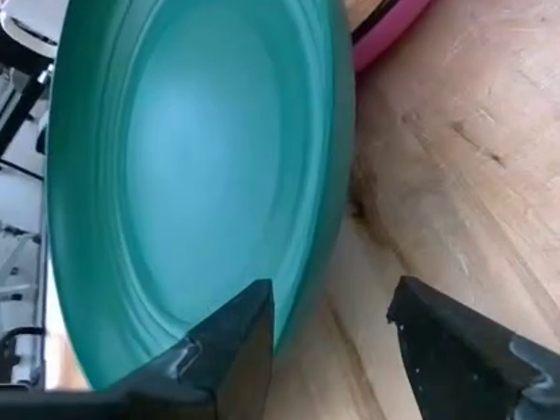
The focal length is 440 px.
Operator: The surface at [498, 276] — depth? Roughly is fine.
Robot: 5 inches.
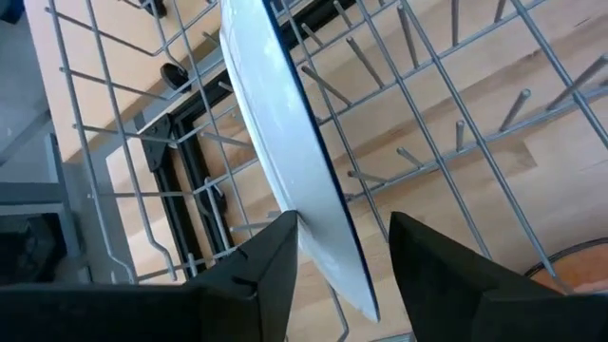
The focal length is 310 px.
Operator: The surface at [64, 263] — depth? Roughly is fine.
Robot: 70 inches.
